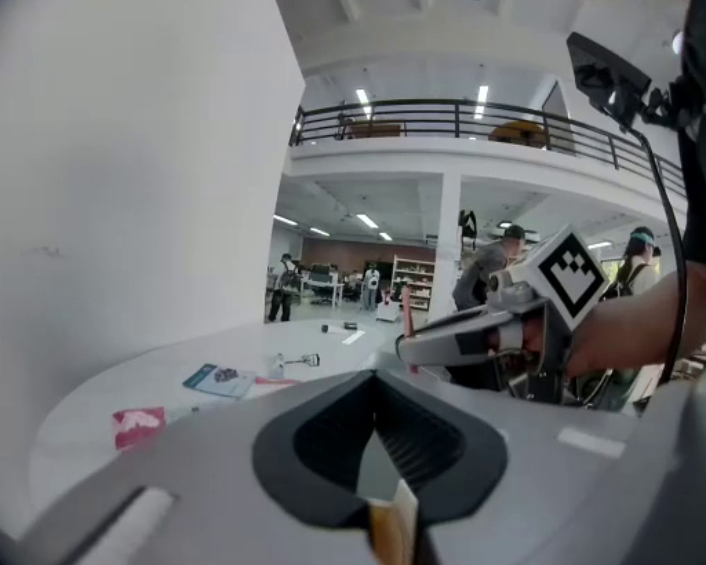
Of the spot at pixel (192, 319) and the spot at pixel (367, 250), the camera is closer to the spot at pixel (192, 319).
Along the camera's viewing axis, the spot at pixel (350, 225) is 207.4 inches out.
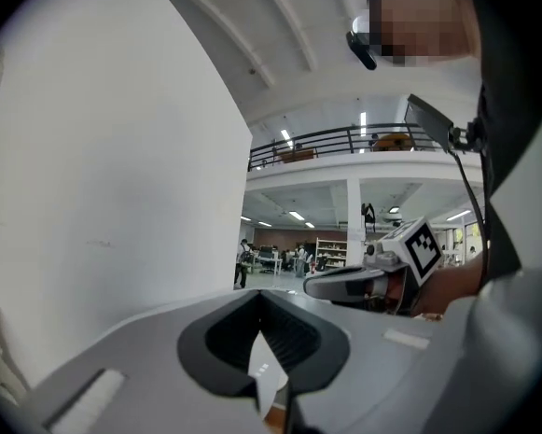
Of the spot at pixel (284, 260) and the spot at pixel (308, 183), the camera is closer to the spot at pixel (308, 183).
Along the camera's viewing axis, the spot at pixel (234, 218) is 38.4 inches out.
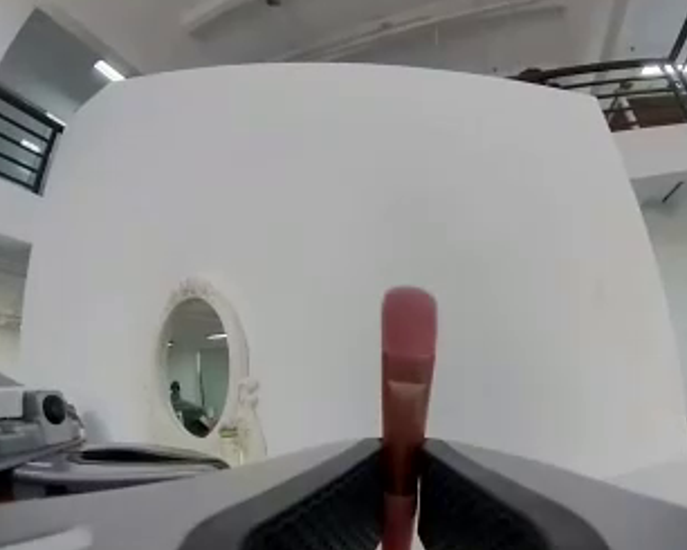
Of the spot at pixel (297, 156) and the spot at pixel (636, 344), the camera is closer to the spot at pixel (636, 344).
Along the camera's viewing axis, the spot at pixel (602, 142) is 36.3 inches out.
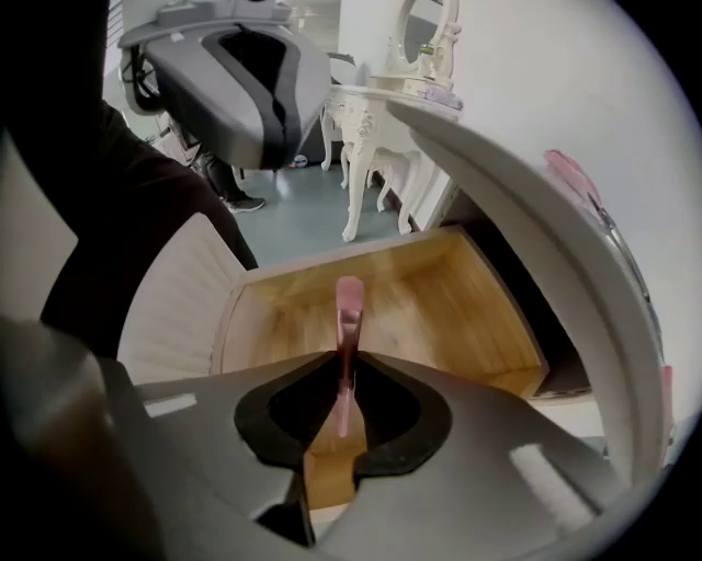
Of the spot at pixel (402, 167) and the spot at pixel (250, 176), the camera is closer to the spot at pixel (402, 167).
Along the camera's viewing axis, the spot at pixel (298, 165) is 66.5 inches out.
